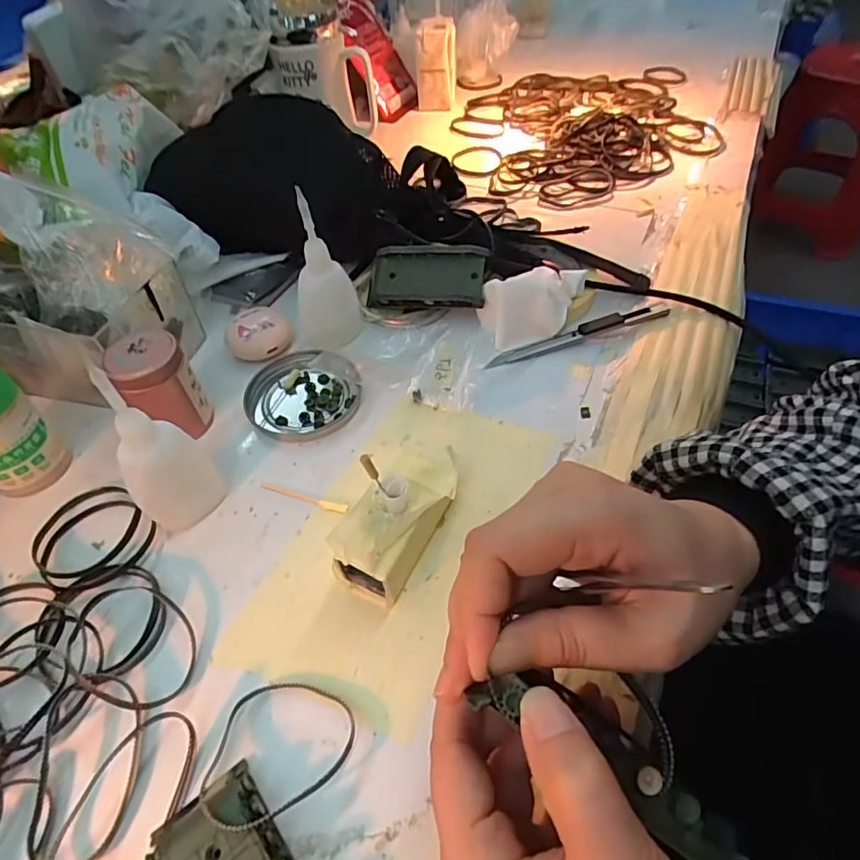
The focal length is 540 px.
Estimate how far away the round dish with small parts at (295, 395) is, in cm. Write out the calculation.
Edges: (243, 396), (361, 396)
True span ≈ 8.2 cm
Apparent span = 361 - 243 = 118 px
Depth = focal length × true span / apparent span = 540 × 8.2 / 118 = 37.5 cm
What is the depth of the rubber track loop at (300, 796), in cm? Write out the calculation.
Edges: (308, 683), (244, 831)
True span ≈ 6.9 cm
Apparent span = √((308 - 244)² + (831 - 683)²) = 161 px
Depth = focal length × true span / apparent span = 540 × 6.9 / 161 = 23.1 cm
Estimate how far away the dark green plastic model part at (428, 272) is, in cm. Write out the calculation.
Edges: (370, 276), (485, 277)
True span ≈ 8.9 cm
Apparent span = √((485 - 370)² + (277 - 276)²) = 115 px
Depth = focal length × true span / apparent span = 540 × 8.9 / 115 = 41.8 cm
